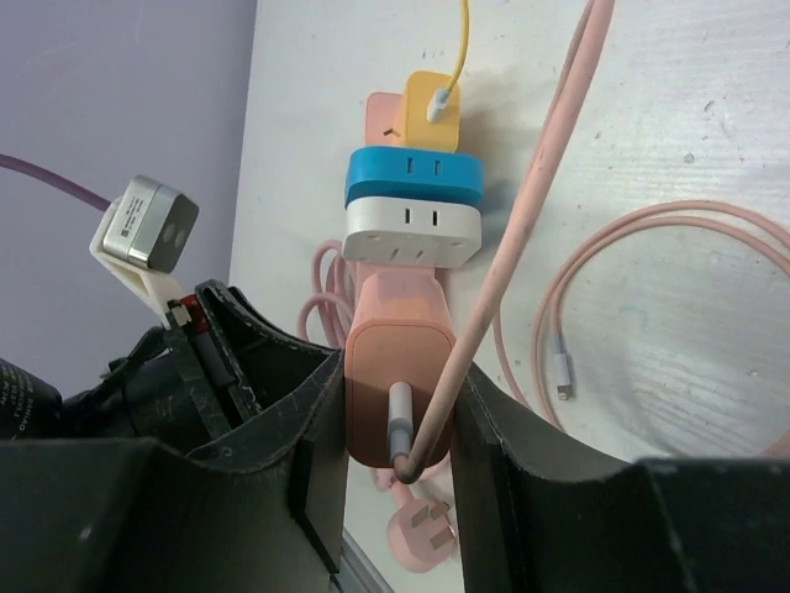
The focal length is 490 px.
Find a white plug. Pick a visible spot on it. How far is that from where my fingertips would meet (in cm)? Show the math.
Where the fingertips would meet: pixel (400, 362), depth ≈ 14.9 cm
White plug: pixel (396, 231), depth ≈ 22.1 cm
Forward = object depth − fingertip depth = 22.1 − 14.9 = 7.2 cm
Right of the fingertips ≈ -0.2 cm
Down from the fingertips ≈ -5.1 cm
Total distance = √(forward² + right² + down²) = √(7.2² + (-0.2)² + (-5.1)²) = 8.8 cm
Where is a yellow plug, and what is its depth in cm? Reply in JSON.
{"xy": [424, 135], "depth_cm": 23.9}
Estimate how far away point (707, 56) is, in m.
0.17
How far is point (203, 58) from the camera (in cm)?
58.8
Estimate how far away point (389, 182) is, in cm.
22.0
